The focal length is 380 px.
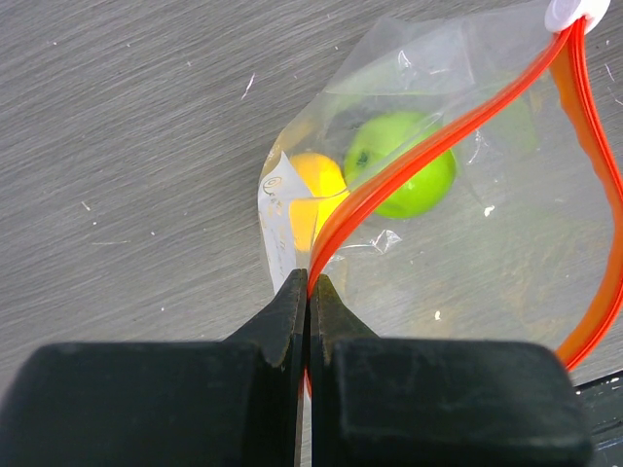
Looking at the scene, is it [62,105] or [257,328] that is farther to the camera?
[62,105]

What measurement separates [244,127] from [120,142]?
11.5 centimetres

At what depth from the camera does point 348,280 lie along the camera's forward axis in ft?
1.164

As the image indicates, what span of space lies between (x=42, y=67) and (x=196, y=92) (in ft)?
0.459

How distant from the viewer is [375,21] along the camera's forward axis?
32.5 cm

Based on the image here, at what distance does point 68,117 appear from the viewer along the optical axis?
1.120ft

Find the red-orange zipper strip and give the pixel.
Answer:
(428,156)

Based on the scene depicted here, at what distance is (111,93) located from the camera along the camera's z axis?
0.338 meters

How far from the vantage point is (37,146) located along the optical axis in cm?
34.5

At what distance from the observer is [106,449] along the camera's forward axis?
29 mm

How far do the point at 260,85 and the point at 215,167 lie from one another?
83 millimetres

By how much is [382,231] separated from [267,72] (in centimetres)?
17.3

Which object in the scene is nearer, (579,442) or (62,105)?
(579,442)

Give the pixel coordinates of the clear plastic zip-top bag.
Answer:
(507, 224)

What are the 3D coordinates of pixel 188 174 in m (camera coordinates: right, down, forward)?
(-0.112, -0.055, 0.346)

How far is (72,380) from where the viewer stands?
3.2cm

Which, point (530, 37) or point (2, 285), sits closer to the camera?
point (530, 37)

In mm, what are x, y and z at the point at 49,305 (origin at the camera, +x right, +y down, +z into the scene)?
(-254, 69, 365)

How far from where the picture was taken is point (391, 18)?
1.063 feet
